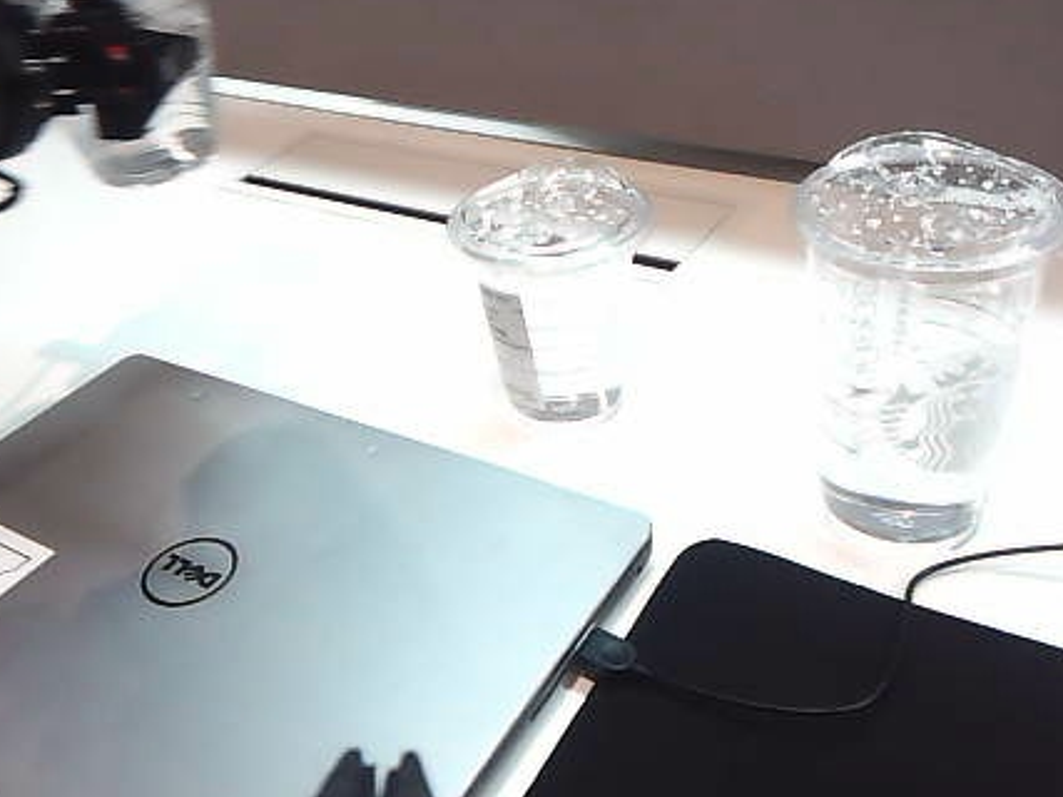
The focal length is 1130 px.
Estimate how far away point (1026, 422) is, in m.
0.53
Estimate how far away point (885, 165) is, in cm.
43.0
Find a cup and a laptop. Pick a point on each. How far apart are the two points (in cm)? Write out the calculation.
Cup: pixel (929, 227), depth ≈ 39.7 cm
Laptop: pixel (197, 586), depth ≈ 46.7 cm
Gap across the image ≈ 30.8 cm
Depth gap = 46.7 − 39.7 = 7.0 cm
Straight-line distance = √(gap across the image² + depth gap²) = √(30.8² + 7.0²) = 31.6 cm
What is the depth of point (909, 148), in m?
0.43
